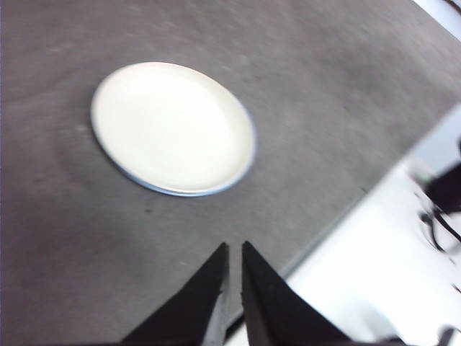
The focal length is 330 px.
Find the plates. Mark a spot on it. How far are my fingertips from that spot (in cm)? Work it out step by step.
Where the fingertips would meet: at (238, 252), depth ≈ 12.3 cm
Plates: at (173, 129), depth ≈ 44.4 cm
Forward = object depth - fingertip depth = 44.4 - 12.3 = 32.1 cm
Right of the fingertips ≈ -8.5 cm
Down from the fingertips ≈ -8.9 cm
Straight-line distance = √(forward² + right² + down²) = √(32.1² + (-8.5)² + (-8.9)²) = 34.4 cm
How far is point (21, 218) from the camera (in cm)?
33.9
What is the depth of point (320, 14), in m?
0.699
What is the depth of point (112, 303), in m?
0.326
